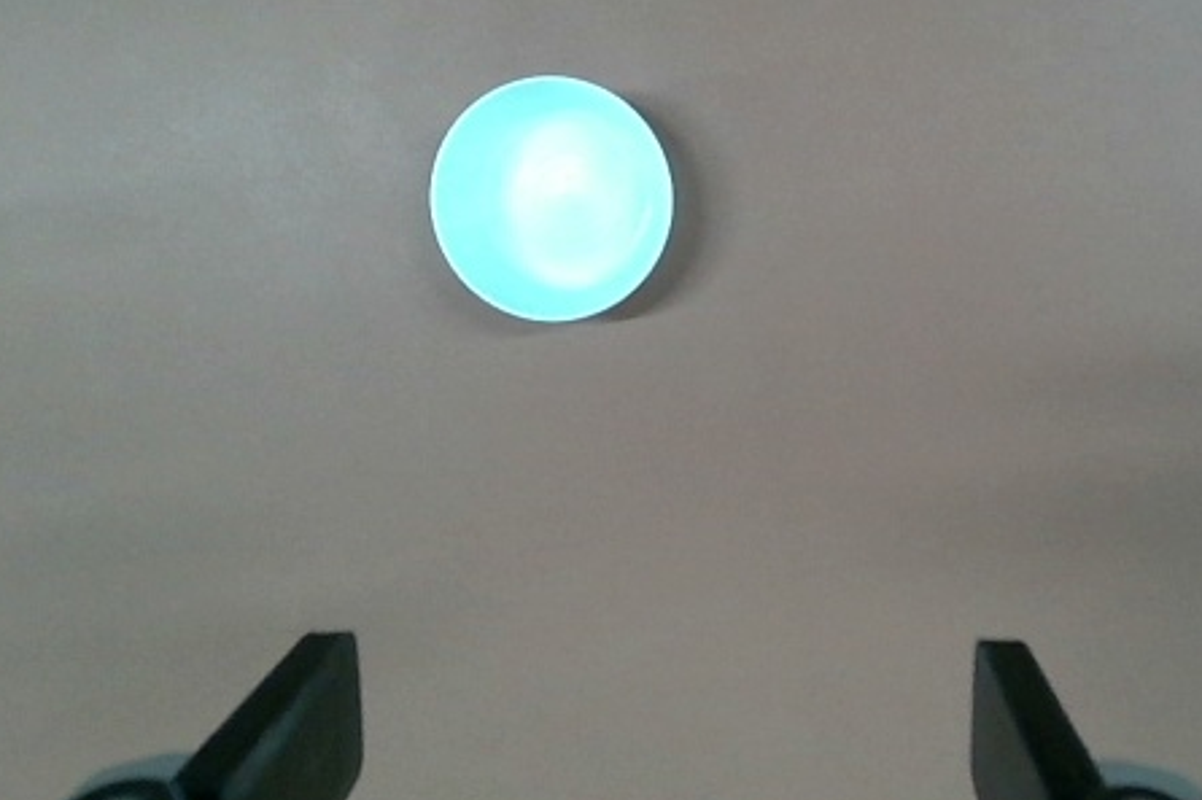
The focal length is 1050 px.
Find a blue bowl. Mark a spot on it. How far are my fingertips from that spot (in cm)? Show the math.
Where the fingertips would meet: pixel (676, 663), depth ≈ 16.4 cm
Blue bowl: pixel (551, 197), depth ≈ 55.0 cm
Forward = object depth - fingertip depth = 55.0 - 16.4 = 38.6 cm
Right of the fingertips ≈ -9.1 cm
Down from the fingertips ≈ -10.5 cm
Straight-line distance = √(forward² + right² + down²) = √(38.6² + (-9.1)² + (-10.5)²) = 41.0 cm
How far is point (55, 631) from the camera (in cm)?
58.8
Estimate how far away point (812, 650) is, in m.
0.571
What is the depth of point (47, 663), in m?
0.589
